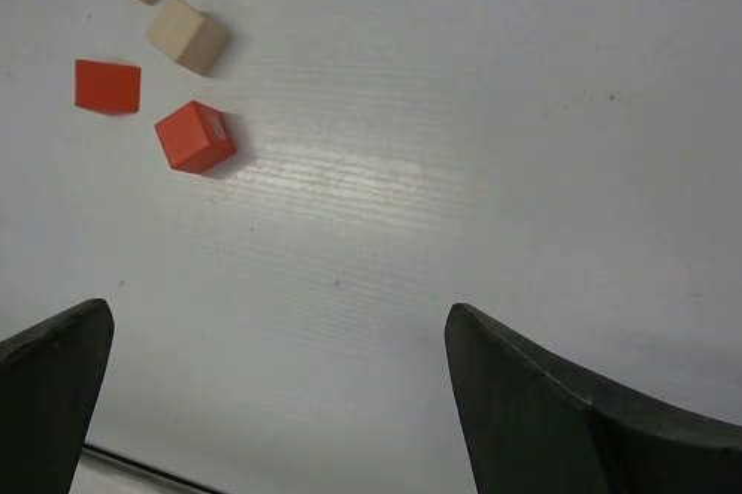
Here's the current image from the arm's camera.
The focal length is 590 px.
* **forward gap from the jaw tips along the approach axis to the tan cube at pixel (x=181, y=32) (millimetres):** 217
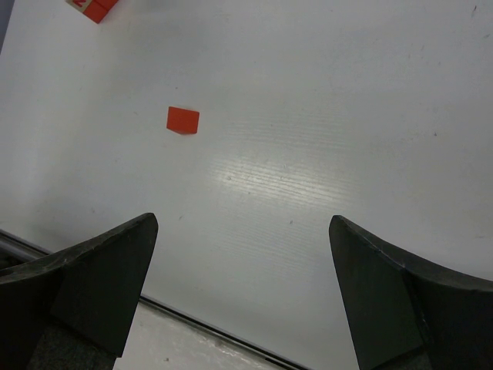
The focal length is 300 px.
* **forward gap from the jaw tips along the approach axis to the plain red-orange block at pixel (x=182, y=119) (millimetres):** 227
